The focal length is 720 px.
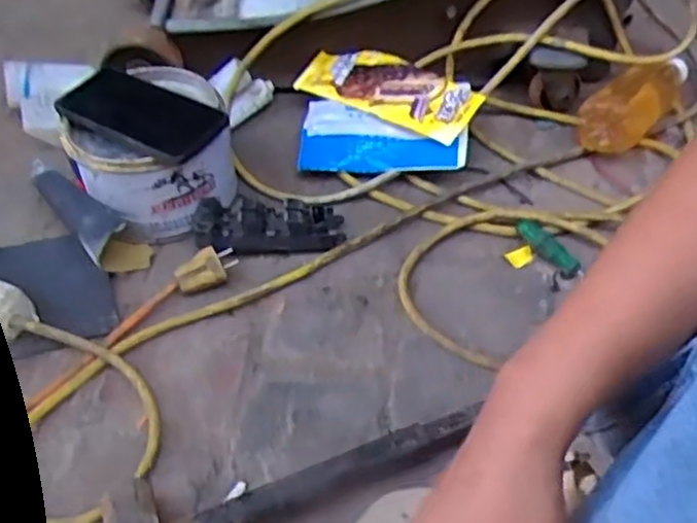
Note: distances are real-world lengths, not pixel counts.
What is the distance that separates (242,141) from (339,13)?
175 mm

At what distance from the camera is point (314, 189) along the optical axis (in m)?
0.757

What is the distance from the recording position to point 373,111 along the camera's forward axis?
0.765m

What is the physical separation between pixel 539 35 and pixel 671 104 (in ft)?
0.530

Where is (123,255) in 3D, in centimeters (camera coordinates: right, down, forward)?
(-21.3, -0.5, 67.6)

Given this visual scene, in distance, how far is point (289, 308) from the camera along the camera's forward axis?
0.638 meters

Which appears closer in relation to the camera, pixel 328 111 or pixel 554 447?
pixel 554 447

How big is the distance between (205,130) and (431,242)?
23.3 centimetres

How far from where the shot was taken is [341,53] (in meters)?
0.806

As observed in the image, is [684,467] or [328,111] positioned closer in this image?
[684,467]

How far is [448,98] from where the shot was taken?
0.744 metres

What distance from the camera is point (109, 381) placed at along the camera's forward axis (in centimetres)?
58.4

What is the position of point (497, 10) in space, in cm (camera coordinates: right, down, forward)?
(15.9, -26.8, 76.5)

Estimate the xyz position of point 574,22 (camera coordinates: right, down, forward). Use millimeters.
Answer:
(243, -257, 771)

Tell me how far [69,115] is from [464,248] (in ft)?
1.282

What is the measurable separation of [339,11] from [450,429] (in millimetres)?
477

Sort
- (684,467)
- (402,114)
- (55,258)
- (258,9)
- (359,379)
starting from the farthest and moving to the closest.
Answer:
(258,9), (402,114), (55,258), (359,379), (684,467)

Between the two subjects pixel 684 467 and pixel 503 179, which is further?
pixel 503 179

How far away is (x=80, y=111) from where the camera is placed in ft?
2.179

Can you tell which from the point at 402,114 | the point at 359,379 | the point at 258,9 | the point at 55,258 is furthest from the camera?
the point at 258,9

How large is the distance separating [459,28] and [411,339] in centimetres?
36.0

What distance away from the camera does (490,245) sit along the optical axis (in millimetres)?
685

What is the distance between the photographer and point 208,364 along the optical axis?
23.83 inches
